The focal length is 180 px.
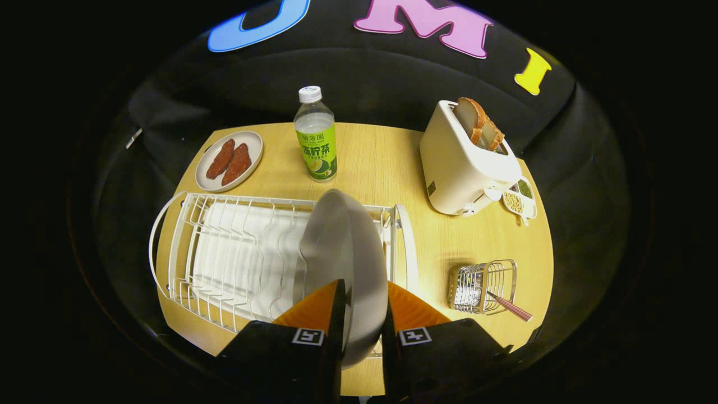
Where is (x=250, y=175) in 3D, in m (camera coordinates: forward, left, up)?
(0.355, 0.256, 0.087)

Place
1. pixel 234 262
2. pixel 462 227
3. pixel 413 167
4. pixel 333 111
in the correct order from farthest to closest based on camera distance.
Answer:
1. pixel 333 111
2. pixel 413 167
3. pixel 462 227
4. pixel 234 262

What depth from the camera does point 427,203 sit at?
361 millimetres

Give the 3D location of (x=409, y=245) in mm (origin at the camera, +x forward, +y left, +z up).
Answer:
(190, -50, -45)

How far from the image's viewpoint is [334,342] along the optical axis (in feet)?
0.206

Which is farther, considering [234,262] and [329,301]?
[234,262]

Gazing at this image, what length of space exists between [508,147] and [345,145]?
35.9 centimetres

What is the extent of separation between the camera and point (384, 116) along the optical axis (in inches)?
18.99

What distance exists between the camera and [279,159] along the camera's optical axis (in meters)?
0.380

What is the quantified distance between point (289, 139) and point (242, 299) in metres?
0.422

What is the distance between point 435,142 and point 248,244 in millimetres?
412

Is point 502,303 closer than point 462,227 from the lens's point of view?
Yes

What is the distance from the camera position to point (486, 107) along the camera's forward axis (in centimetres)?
39.9

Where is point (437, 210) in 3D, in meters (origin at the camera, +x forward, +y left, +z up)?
(0.342, -0.147, -0.002)

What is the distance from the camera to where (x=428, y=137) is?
347mm

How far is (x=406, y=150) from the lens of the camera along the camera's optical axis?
0.423 meters

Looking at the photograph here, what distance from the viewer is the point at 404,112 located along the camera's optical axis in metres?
0.461

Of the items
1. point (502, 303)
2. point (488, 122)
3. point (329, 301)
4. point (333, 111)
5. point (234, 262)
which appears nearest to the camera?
point (329, 301)

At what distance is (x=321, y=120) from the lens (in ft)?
0.748

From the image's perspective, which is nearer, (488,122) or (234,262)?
(488,122)

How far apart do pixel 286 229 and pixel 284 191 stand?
94mm

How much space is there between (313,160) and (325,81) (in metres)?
0.291

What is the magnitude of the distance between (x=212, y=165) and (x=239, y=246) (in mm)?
267
